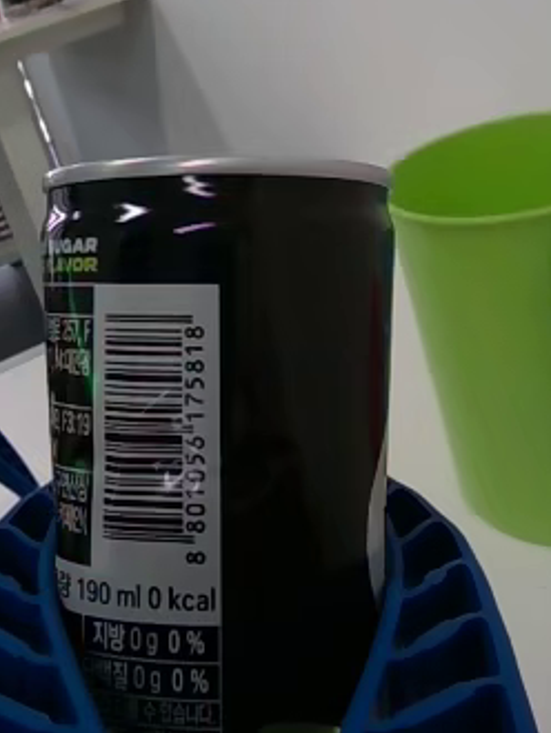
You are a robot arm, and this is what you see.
What's the range from the camera to the can at (x=223, y=520)?
=> It's about 4.1 inches away.
How much more distant from the viewpoint is the spot at (x=145, y=25) than the spot at (x=209, y=463)?
=> Something like 59.3 inches.
Please compute the straight-line distance between the can at (x=223, y=520) and the spot at (x=329, y=125).
=> It's about 41.5 inches.
